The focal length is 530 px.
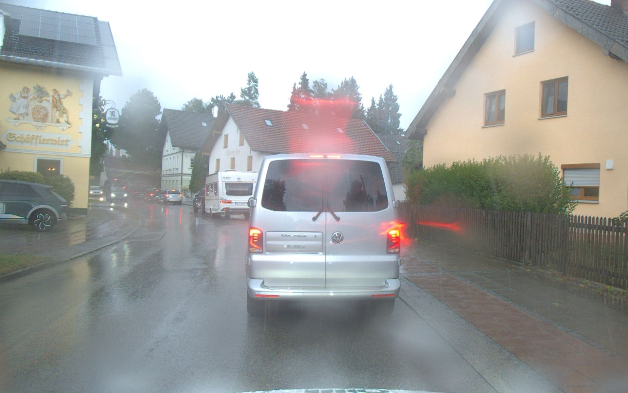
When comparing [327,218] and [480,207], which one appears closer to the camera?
[327,218]

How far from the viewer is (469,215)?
1326 centimetres

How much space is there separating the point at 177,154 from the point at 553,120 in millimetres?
60333

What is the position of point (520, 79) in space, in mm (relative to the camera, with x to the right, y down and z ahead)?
(6987, -3775, 18327)

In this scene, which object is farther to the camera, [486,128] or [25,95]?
[25,95]

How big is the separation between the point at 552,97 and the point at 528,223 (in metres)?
8.20

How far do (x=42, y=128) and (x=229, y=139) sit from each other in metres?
27.4

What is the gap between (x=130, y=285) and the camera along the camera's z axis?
29.3 ft

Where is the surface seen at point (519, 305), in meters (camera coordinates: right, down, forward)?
(2.74, 1.45, 7.22)

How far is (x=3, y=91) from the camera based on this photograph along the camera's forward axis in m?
24.2

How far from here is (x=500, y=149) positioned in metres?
19.0

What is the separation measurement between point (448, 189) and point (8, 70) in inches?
824

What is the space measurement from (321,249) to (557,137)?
1353 cm

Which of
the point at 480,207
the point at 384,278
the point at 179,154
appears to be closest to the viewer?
the point at 384,278

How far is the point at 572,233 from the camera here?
9.21 m

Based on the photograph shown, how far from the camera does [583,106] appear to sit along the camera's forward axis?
52.6ft

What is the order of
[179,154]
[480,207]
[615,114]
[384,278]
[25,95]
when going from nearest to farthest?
1. [384,278]
2. [480,207]
3. [615,114]
4. [25,95]
5. [179,154]

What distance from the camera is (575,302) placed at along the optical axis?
7.25 metres

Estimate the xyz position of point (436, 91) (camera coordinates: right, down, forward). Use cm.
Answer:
(475, -394, 2139)

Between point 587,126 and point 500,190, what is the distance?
585cm

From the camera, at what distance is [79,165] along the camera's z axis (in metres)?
25.7

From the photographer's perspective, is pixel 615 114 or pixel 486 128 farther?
pixel 486 128

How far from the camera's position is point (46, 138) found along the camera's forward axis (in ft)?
82.1
